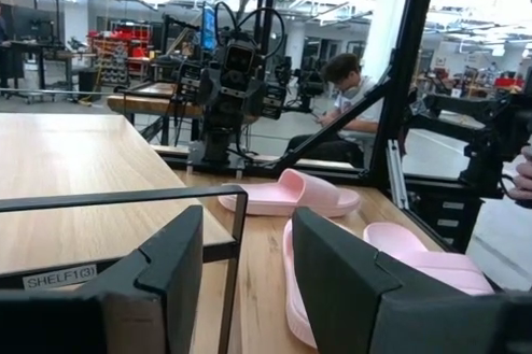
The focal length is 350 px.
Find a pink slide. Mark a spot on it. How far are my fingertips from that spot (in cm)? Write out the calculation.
Where the fingertips would meet: at (253, 224), depth ~ 11.0 cm
Pink slide: at (449, 267), depth ~ 36.9 cm
Forward = object depth - fingertip depth = 36.9 - 11.0 = 25.9 cm
Right of the fingertips ~ 23.4 cm
Down from the fingertips ~ 9.2 cm
Total distance = sqrt(forward**2 + right**2 + down**2) = sqrt(25.9**2 + 23.4**2 + 9.2**2) = 36.1 cm
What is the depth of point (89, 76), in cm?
513.1
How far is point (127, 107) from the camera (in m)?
1.81
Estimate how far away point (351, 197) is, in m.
0.65
